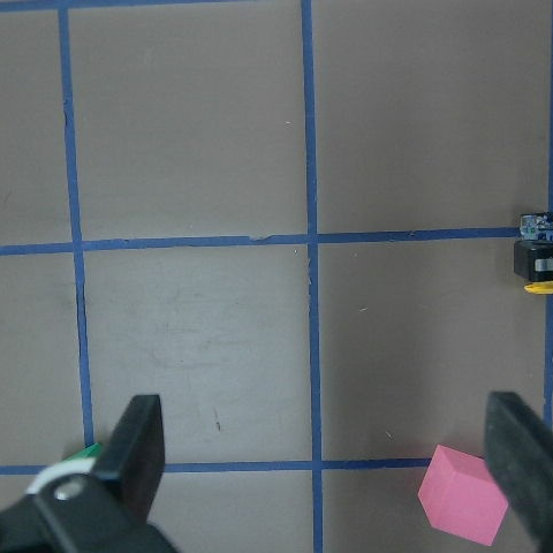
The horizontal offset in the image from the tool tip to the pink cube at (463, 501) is 5.8 in to the right.
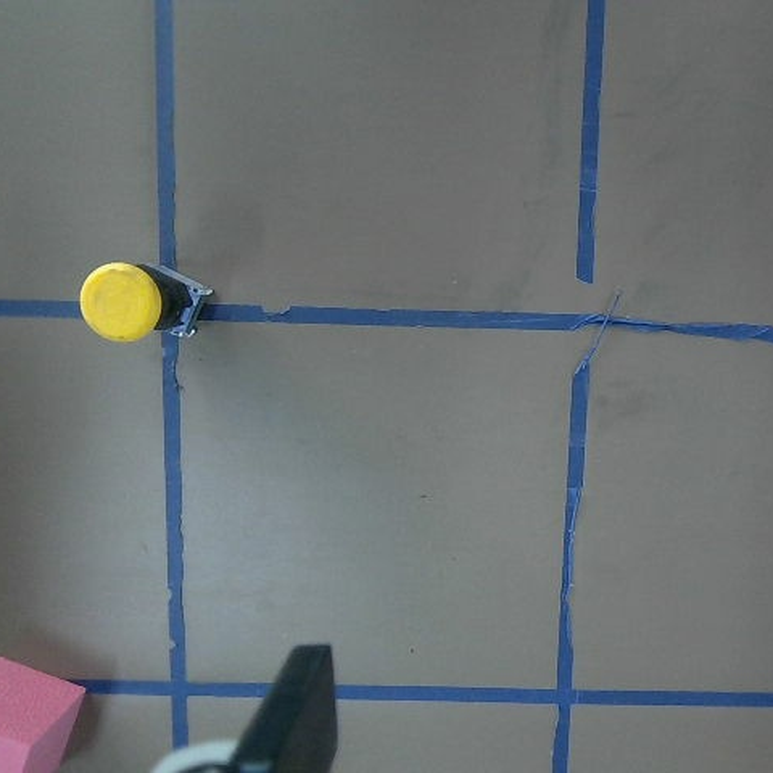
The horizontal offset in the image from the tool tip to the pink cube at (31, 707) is 11.4 in to the left.
